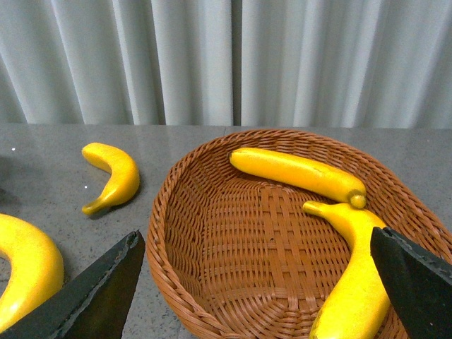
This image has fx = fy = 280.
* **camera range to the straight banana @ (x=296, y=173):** 37 cm
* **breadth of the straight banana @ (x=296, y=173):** 4 cm
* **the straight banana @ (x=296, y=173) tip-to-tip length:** 18 cm
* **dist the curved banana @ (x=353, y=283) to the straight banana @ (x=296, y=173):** 17 cm
